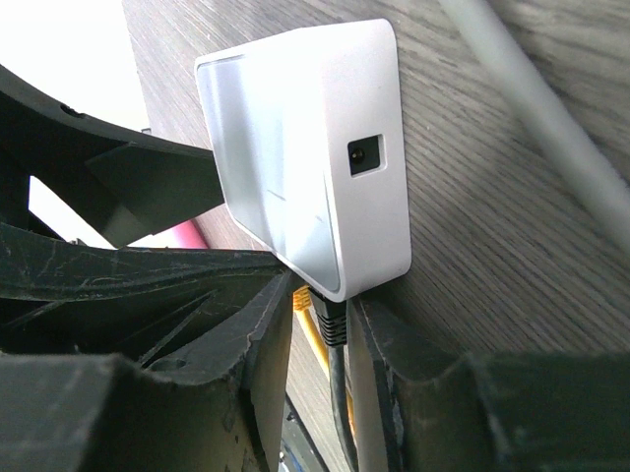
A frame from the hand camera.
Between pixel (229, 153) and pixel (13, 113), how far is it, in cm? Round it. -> roughly 7 cm
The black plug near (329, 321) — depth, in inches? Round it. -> roughly 6 in
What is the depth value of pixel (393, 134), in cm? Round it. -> roughly 10 cm
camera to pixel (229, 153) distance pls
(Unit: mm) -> roughly 157 mm
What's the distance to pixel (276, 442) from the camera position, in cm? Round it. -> roughly 11 cm
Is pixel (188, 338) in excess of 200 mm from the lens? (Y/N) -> N
